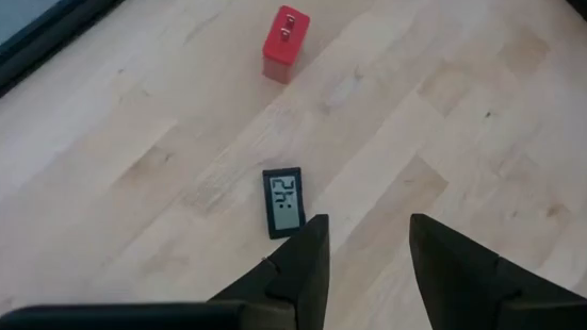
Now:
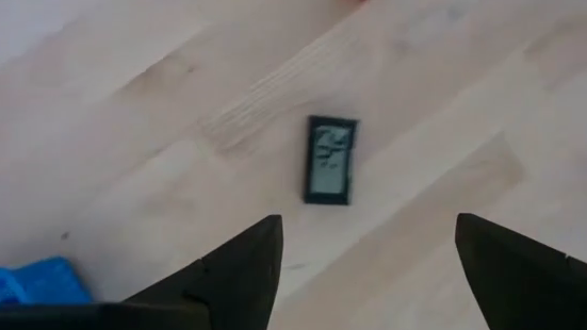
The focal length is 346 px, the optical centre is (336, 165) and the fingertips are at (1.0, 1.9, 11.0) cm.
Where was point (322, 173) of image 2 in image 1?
[281, 213]
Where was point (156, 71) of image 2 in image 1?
[142, 164]
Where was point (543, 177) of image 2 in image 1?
[462, 181]
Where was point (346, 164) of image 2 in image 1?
[299, 202]
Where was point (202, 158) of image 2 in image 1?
[186, 220]
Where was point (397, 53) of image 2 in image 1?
[322, 113]
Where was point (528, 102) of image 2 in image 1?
[432, 127]
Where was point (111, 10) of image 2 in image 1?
[104, 125]
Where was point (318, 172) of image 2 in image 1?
[278, 213]
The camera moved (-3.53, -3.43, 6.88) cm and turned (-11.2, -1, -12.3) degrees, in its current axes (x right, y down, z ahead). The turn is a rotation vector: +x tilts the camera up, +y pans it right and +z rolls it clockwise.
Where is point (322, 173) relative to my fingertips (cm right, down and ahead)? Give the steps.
In image 1: (281, 213)
Lens distortion: small
With the camera's turn undone = (281, 213) rotated by (11.2, 1, 12.3) degrees = (286, 133)
Disparity in y = 133 - 173 = -40 px
Pixels from centre = 133 - 165 = -32 px
Depth = (focal length * move down - pixels from centre * move ahead) / disparity = (346 * (-3.43) - (-32) * 6.88) / (-40) = (-1186.78 - (-220.16)) / (-40) = -966.62 / (-40) = 24.2 cm
Right of the camera = (x - centre x) * depth / focal length = (322 - 336) * 24.2 / 346 = -1.0 cm
Down from the camera = (y - centre y) * depth / focal length = (173 - 165) * 24.2 / 346 = 0.6 cm
From the fingertips = (right, down, depth) - fingertips = (-1.0, 0.6, 24.2) - (1.0, 1.9, 11.0) = (-2.0, -1.3, 13.2) cm
Between the fingers? no
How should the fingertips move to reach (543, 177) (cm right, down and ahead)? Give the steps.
In image 1: (462, 181)
Lens distortion: small
With the camera's turn undone = (462, 181) rotated by (11.2, 1, 12.3) degrees = (470, 141)
Disparity in x = 470 - 543 = -73 px
Pixels from centre = 470 - 336 = 134 px
Depth = (focal length * move right - pixels from centre * move ahead) / disparity = (346 * (-3.53) - 134 * 6.88) / (-73) = (-1221.38 - 921.92) / (-73) = -2143.3 / (-73) = 29.4 cm
Right of the camera ≈ 17.9 cm
Down from the camera ≈ 1.0 cm
From the fingertips = (right, down, depth) - fingertips = (17.9, 1.0, 29.4) - (1.0, 1.9, 11.0) = (16.9, -0.9, 18.4) cm
Between the fingers? no
